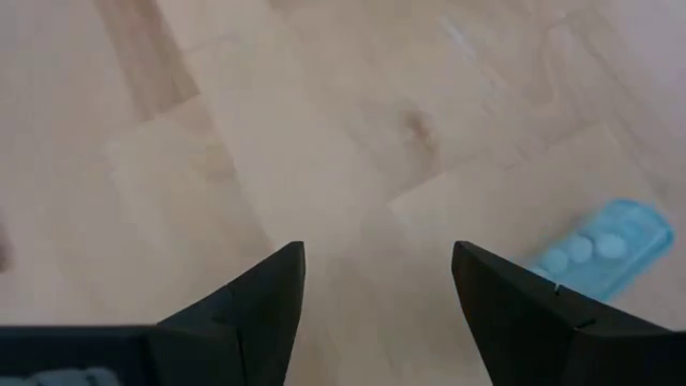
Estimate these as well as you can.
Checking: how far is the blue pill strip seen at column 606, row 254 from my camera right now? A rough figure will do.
12 centimeters or so.
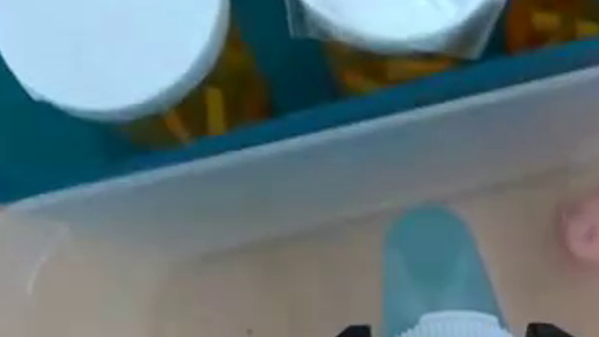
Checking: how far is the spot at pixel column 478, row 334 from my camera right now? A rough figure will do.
8 centimeters or so.
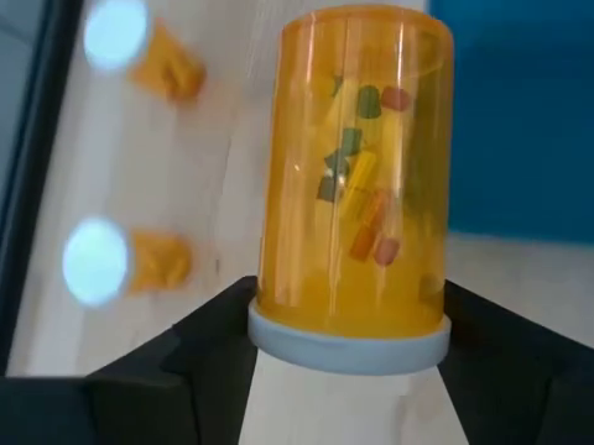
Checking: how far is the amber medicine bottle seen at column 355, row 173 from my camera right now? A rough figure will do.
8 centimeters or so.
